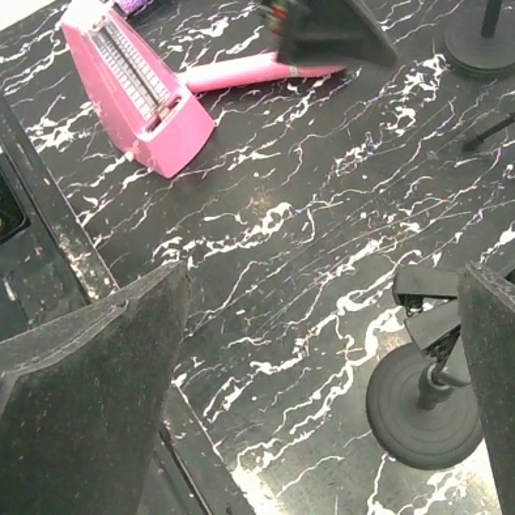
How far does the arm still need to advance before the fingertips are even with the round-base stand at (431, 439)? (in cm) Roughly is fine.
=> Approx. 5 cm.
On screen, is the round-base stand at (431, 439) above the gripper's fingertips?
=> No.
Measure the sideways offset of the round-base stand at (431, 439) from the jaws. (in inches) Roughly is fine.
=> It comes to 4 in to the right.
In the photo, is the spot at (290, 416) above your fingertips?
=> No.
